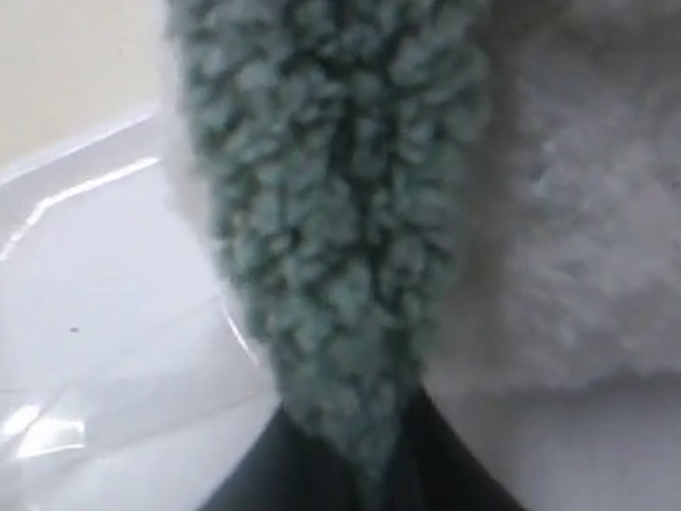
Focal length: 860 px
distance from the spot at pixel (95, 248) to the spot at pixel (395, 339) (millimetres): 146
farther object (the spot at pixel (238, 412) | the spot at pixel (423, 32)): spot at pixel (238, 412)
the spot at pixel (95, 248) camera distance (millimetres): 221
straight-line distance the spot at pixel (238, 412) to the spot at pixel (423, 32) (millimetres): 113
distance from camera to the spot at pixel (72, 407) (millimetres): 190
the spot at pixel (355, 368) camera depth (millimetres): 92
